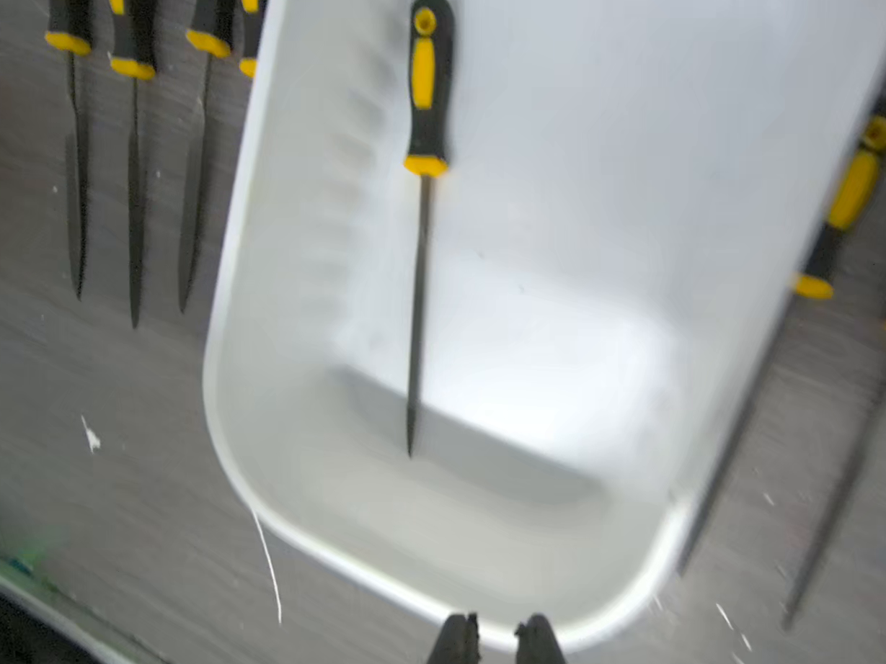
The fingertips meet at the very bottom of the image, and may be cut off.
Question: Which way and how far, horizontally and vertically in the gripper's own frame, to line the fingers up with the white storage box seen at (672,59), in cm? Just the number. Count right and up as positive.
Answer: (5.7, 10.1)

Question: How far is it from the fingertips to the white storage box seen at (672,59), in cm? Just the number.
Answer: 17.8

